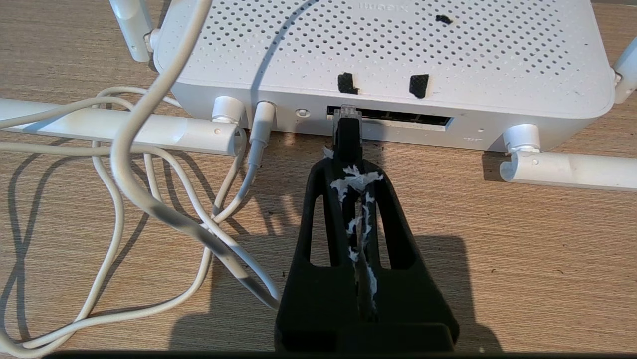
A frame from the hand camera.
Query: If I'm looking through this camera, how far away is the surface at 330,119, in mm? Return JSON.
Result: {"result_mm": 147}
